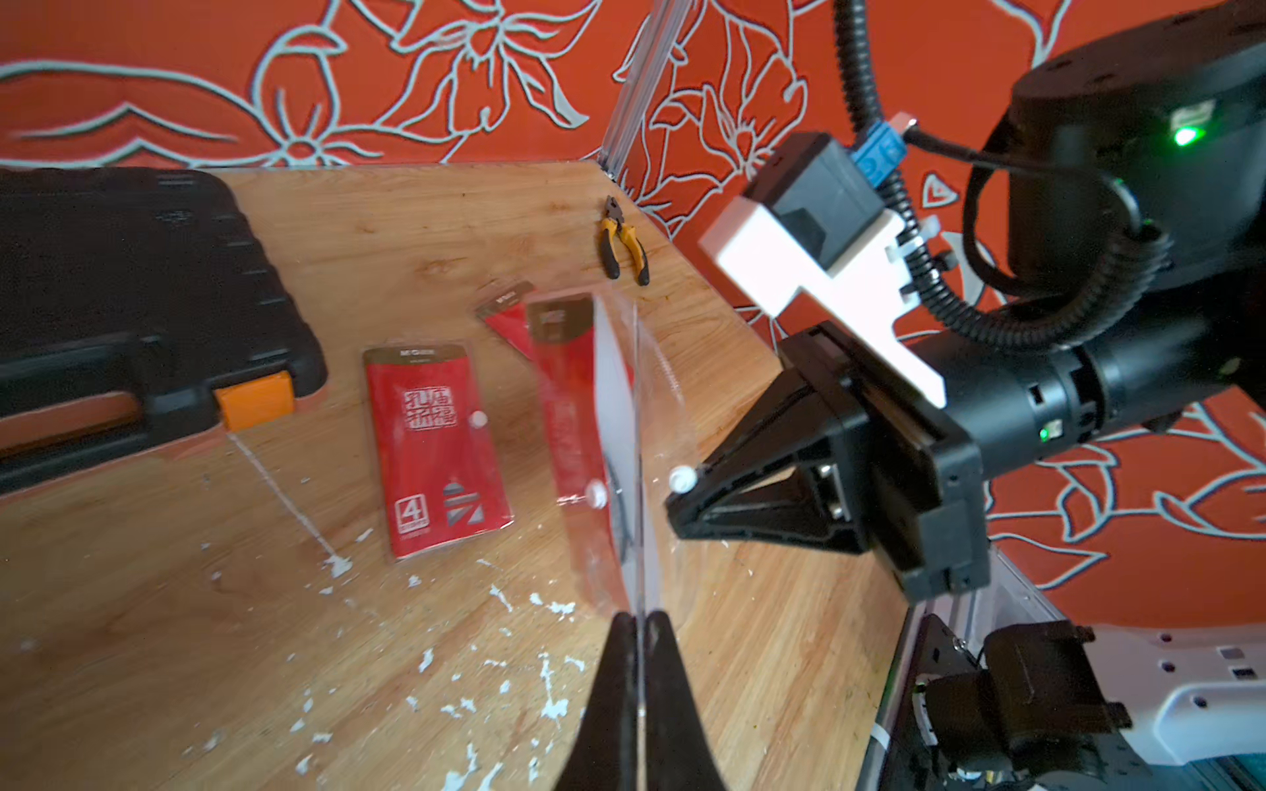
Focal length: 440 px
What's the distance from my viewpoint to the red packet @ <446, 503> (centimeters)? Tell me briefly.
Answer:
31.3 cm from the camera.
Work out how long the red packet @ <446, 503> is. I need it in centimeters. Tell me briefly.
Answer:
Estimated 16.1 cm.
What distance separates the pliers @ <613, 226> from the camera (centimeters)? Answer in a sentence.
Answer:
It's 60.7 cm away.
